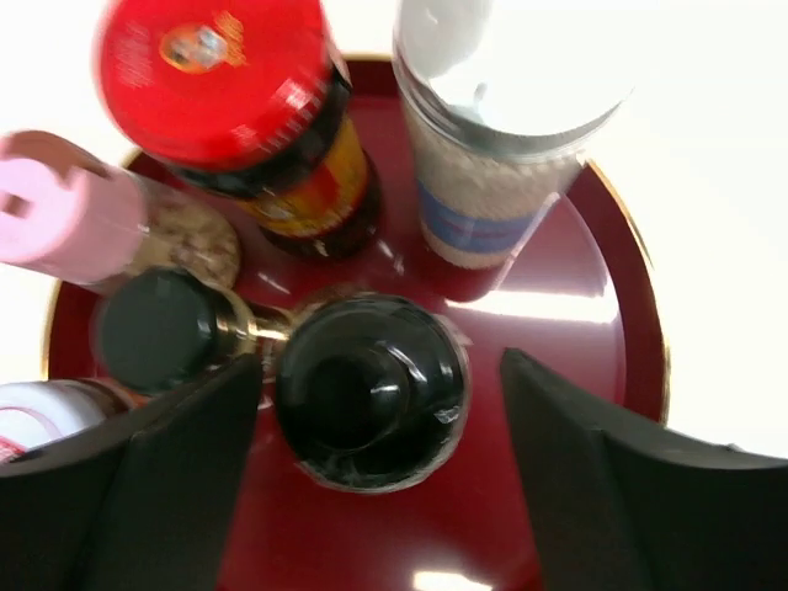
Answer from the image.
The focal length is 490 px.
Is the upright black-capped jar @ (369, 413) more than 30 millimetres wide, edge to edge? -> yes
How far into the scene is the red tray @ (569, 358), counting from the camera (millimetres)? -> about 240 millimetres
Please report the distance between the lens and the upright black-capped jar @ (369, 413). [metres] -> about 0.104 metres
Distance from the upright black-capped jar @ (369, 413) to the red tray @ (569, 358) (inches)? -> about 6.5 inches
